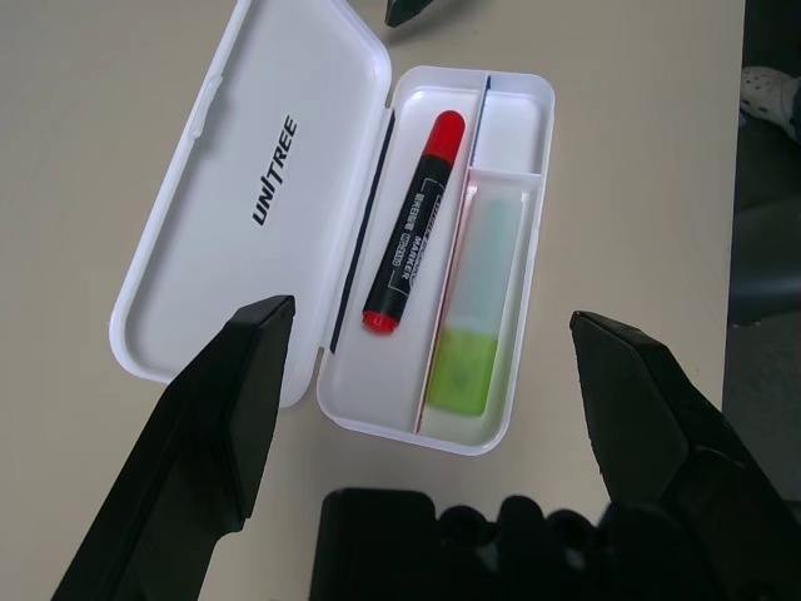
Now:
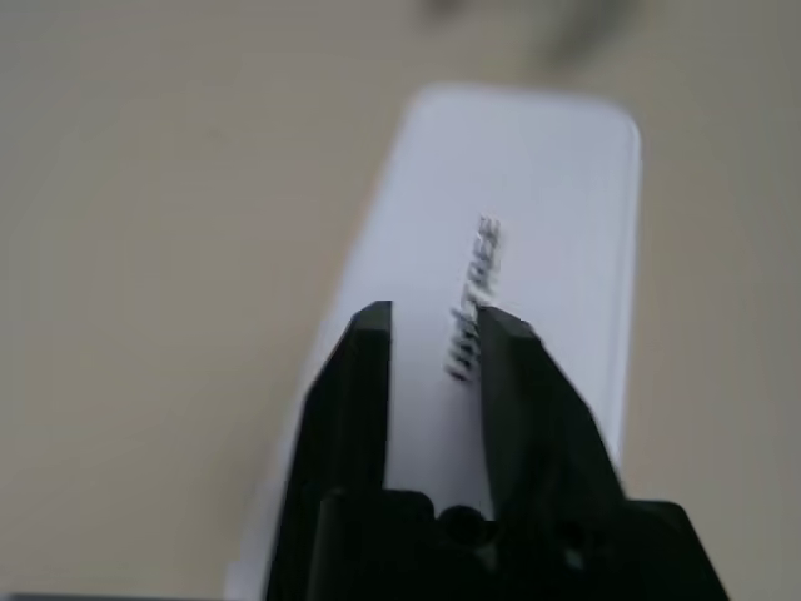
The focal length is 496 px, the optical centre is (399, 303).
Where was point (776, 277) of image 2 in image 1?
[646, 200]
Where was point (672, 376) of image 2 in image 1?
[574, 267]
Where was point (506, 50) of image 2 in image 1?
[473, 30]
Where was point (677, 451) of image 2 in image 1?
[572, 311]
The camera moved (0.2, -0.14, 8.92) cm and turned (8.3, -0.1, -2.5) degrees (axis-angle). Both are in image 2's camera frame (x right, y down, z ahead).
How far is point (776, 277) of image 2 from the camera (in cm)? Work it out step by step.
Same point in image 1: (646, 200)
Lens distortion: small
Corrected for the turn = (646, 200) rotated by (-8.3, 0.1, 2.5) degrees = (645, 284)
Parallax in x = 645 - 776 = -131 px
Pixels from centre = 645 - 399 = 246 px
Depth = (focal length * move right - pixels from centre * move ahead) / parallax = (496 * 0.2 - 246 * 8.92) / (-131) = (99.2 - 2194.32) / (-131) = -2095.12 / (-131) = 16.0 cm
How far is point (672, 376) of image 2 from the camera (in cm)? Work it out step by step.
Same point in image 1: (574, 267)
Lens distortion: small
Corrected for the turn = (574, 267) rotated by (-8.3, 0.1, 2.5) degrees = (575, 347)
Parallax in x = 575 - 672 = -97 px
Pixels from centre = 575 - 399 = 176 px
Depth = (focal length * move right - pixels from centre * move ahead) / parallax = (496 * 0.2 - 176 * 8.92) / (-97) = (99.2 - 1569.92) / (-97) = -1470.72 / (-97) = 15.2 cm
